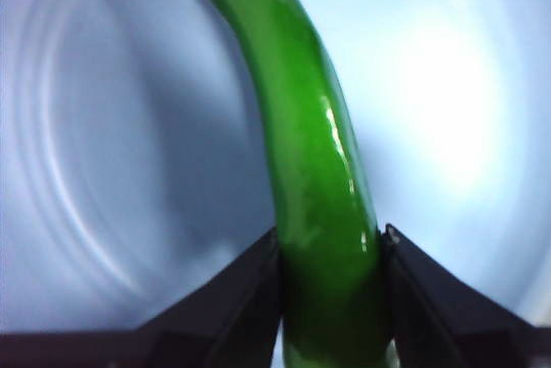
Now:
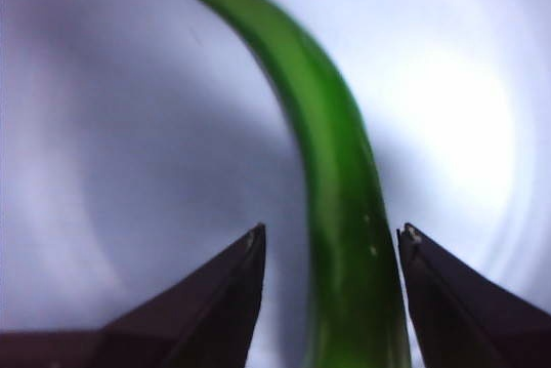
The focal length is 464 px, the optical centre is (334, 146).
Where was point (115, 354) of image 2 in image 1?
on the gripper
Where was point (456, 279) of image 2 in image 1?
on the gripper
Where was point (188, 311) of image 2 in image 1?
on the gripper
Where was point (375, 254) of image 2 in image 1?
moved
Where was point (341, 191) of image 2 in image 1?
moved
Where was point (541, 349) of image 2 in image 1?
on the gripper
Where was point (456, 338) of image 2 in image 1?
on the gripper
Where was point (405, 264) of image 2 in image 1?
on the gripper
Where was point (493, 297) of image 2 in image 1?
on the gripper
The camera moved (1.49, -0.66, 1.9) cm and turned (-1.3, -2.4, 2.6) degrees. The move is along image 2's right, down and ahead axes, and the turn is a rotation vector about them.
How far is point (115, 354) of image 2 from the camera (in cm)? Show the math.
Same point in image 1: it moves with the camera, so can't triangulate
Estimated depth ≈ 5.8 cm
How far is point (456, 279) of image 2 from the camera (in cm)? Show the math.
Same point in image 1: it moves with the camera, so can't triangulate
Estimated depth ≈ 9.6 cm
